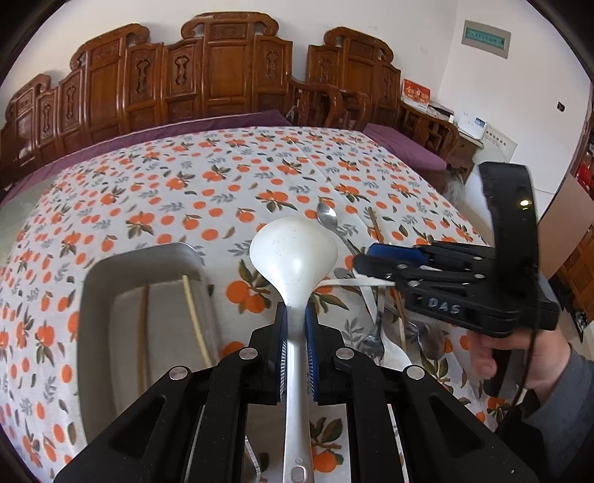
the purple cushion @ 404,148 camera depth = 0.945 meters
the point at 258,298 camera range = 0.224 meters
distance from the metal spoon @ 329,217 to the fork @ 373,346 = 0.178 meters
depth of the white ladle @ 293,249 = 0.127 meters
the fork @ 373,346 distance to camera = 0.200 meters
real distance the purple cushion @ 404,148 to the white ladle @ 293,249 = 1.098 meters
